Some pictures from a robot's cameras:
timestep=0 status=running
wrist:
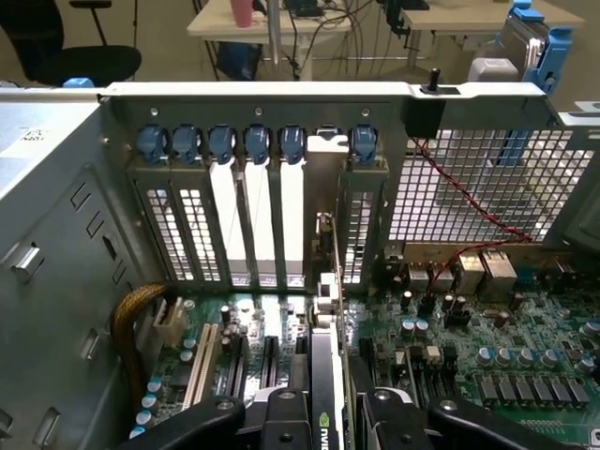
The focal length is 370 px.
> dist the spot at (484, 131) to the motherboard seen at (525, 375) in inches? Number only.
6.0
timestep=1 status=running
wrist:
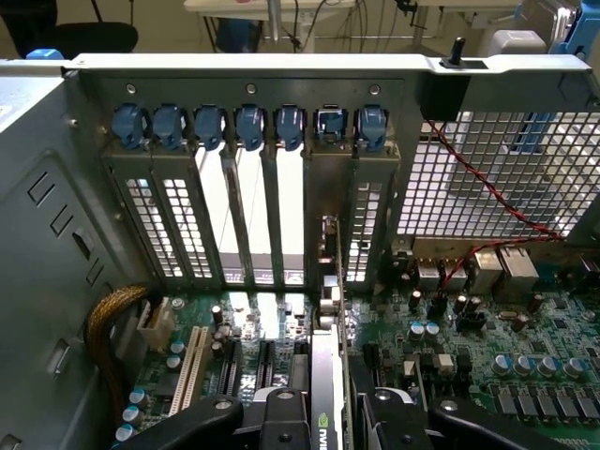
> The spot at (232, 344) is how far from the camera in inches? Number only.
8.6
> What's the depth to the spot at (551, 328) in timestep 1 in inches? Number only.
9.2
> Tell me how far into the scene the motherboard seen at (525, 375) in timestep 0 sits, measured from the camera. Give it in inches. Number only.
8.9
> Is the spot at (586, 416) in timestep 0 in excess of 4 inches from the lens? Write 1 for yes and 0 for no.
1
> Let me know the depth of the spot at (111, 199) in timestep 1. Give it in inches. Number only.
7.8
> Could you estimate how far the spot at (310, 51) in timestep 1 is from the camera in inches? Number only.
55.6
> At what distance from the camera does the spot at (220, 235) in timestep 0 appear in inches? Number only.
9.6
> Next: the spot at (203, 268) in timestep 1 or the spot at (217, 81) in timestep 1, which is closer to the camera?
spot at (217, 81) in timestep 1
